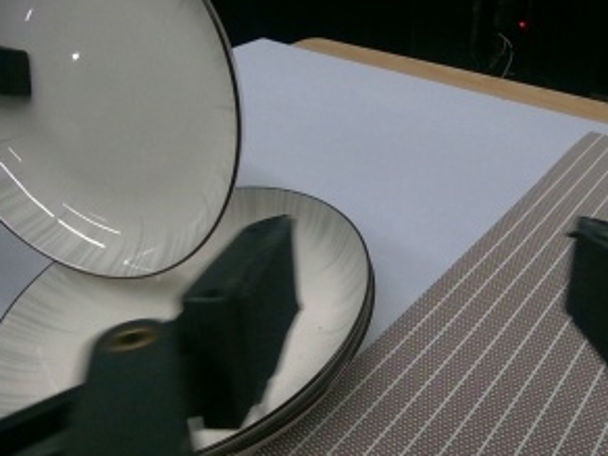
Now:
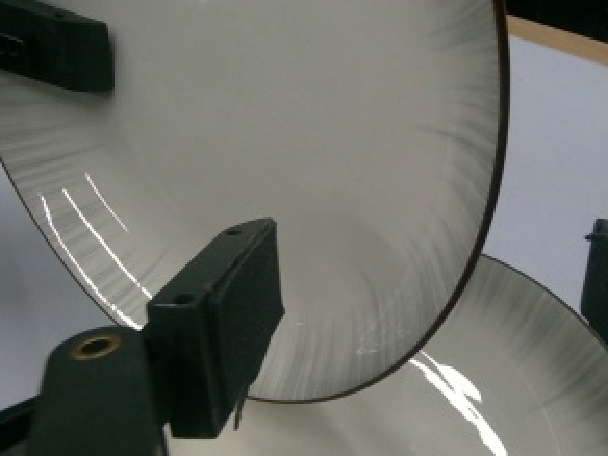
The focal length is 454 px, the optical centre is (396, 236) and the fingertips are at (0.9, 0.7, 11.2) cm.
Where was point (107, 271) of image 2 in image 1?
[31, 218]
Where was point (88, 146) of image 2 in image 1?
[13, 136]
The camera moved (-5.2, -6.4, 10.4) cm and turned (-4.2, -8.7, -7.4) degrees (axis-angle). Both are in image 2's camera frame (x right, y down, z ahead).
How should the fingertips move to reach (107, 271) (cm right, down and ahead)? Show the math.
In image 1: (31, 218)
Lens distortion: small
Without the rotation = (31, 218) rotated by (4.2, 8.7, 7.4) degrees = (137, 149)
Shift in y = 149 - 271 = -122 px
Pixels from centre = 149 - 236 = -87 px
Depth = (focal length × move down - pixels from centre × move ahead) / shift = (454 × (-6.4) - (-87) × 10.4) / (-122) = (-2905.6 - (-904.8)) / (-122) = -2000.8 / (-122) = 16.4 cm
Right of the camera ≈ -10.6 cm
Down from the camera ≈ 1.3 cm
From the fingertips = (right, down, depth) - fingertips = (-10.6, 1.3, 16.4) - (0.9, 0.7, 11.2) = (-11.5, 0.6, 5.2) cm
Would the fingertips close on that exact spot? no
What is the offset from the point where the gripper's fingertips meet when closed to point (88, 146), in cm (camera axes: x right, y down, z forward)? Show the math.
In image 1: (13, 136)
Lens distortion: small
Without the rotation = (13, 136) rotated by (4.2, 8.7, 7.4) degrees = (128, 72)
Shift in y = 72 - 146 = -74 px
Pixels from centre = 72 - 236 = -164 px
Depth = (focal length × move down - pixels from centre × move ahead) / shift = (454 × (-6.4) - (-164) × 10.4) / (-74) = (-2905.6 - (-1705.6)) / (-74) = -1200 / (-74) = 16.2 cm
Right of the camera = (x - centre x) × depth / focal length = (88 - 396) × 16.2 / 454 = -11.0 cm
Down from the camera = (y - centre y) × depth / focal length = (146 - 236) × 16.2 / 454 = -3.2 cm
From the fingertips = (right, down, depth) - fingertips = (-11.0, -3.2, 16.2) - (0.9, 0.7, 11.2) = (-11.9, -3.9, 5.0) cm
Would the fingertips close on that exact spot? no
